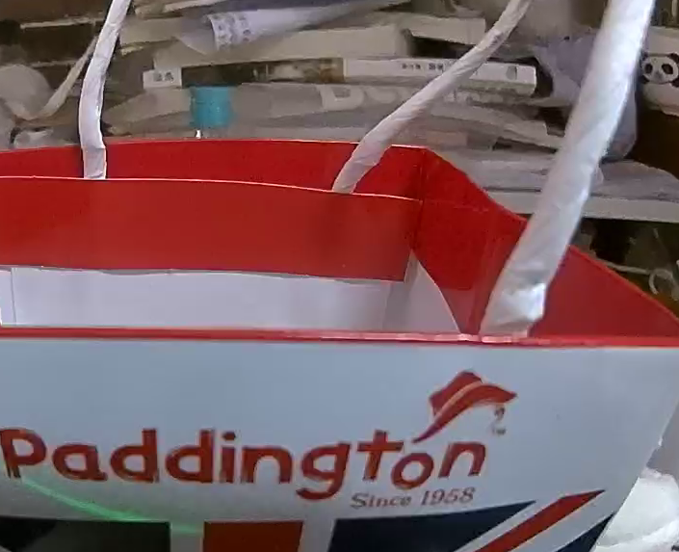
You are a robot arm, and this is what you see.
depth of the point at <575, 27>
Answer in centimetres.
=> 45.1
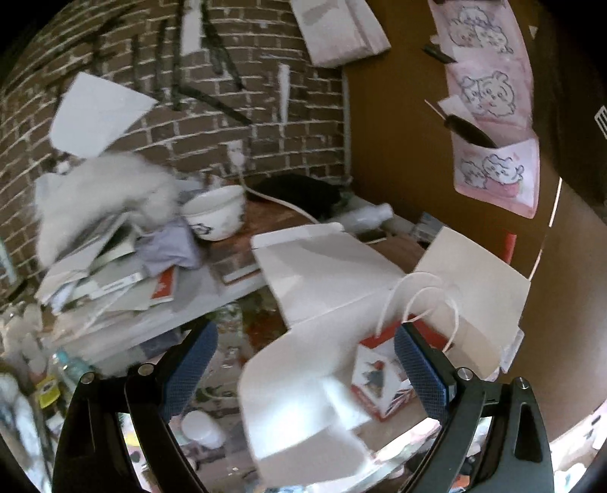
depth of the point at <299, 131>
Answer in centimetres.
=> 62.0
